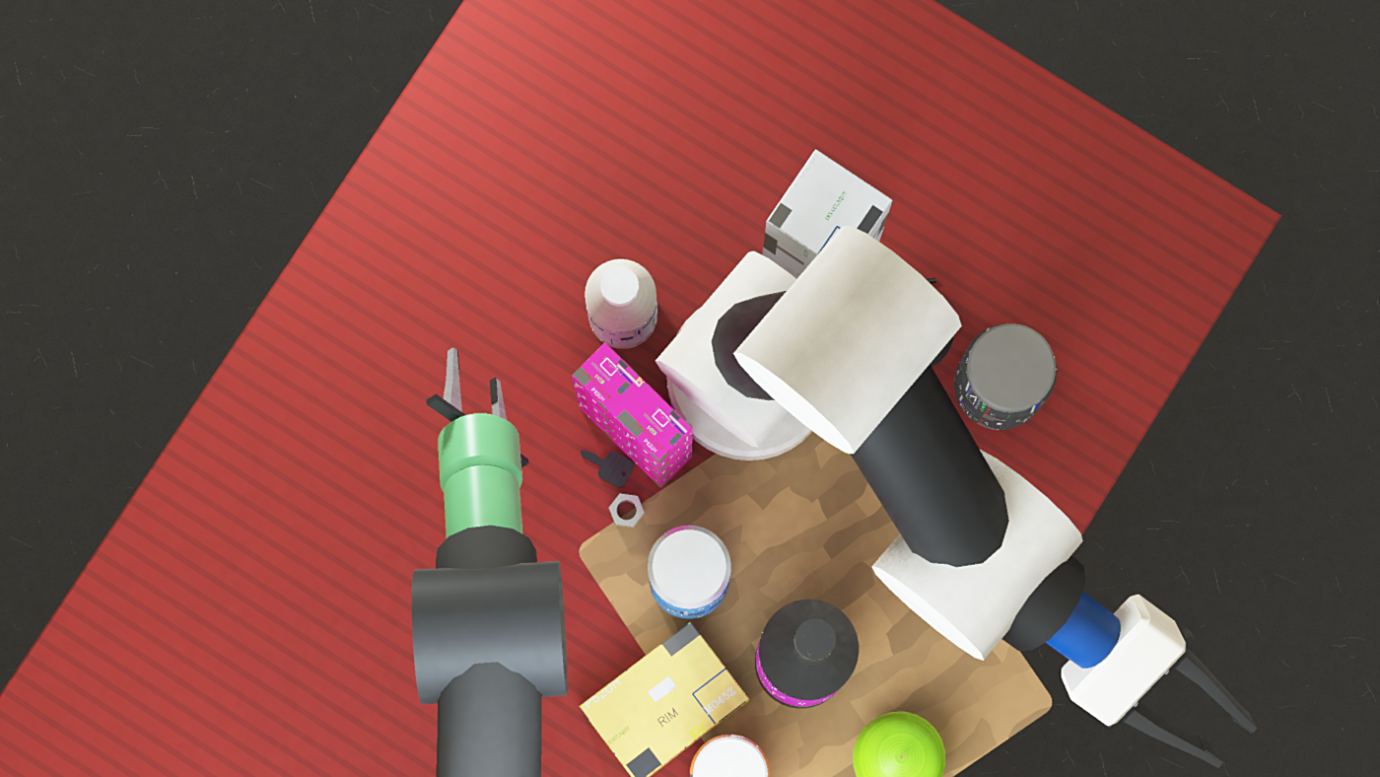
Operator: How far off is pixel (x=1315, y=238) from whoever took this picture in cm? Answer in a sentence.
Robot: The camera is separated from pixel (x=1315, y=238) by 352 cm.
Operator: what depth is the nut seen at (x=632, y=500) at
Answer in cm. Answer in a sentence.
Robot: Looking through the camera, the nut seen at (x=632, y=500) is about 264 cm away.
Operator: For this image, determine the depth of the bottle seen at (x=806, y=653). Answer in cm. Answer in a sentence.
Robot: The bottle seen at (x=806, y=653) appears at a camera distance of 234 cm.
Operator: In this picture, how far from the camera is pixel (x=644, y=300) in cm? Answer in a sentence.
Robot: The estimated depth of pixel (x=644, y=300) from the camera is 256 cm.
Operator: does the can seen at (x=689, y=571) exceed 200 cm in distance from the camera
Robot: yep
